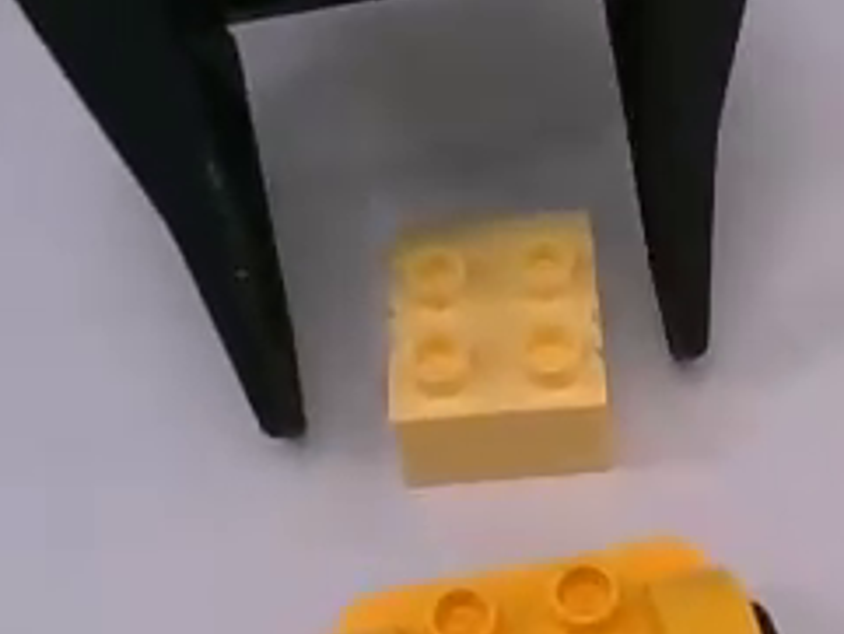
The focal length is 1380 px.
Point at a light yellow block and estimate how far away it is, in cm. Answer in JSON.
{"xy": [492, 313], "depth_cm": 20.5}
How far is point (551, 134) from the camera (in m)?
0.25
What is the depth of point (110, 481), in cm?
21.4
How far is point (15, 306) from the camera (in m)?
0.23
